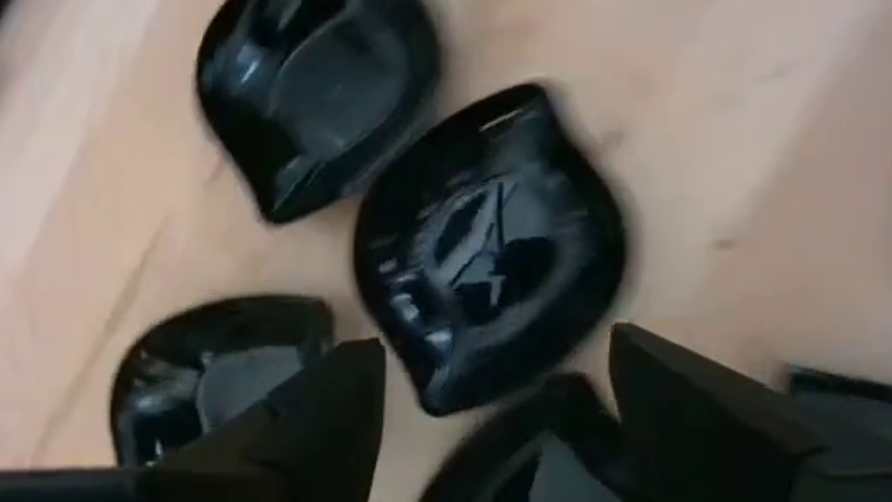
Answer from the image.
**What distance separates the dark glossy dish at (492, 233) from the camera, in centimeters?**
17.1 centimeters

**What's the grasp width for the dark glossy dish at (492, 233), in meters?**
0.084 meters

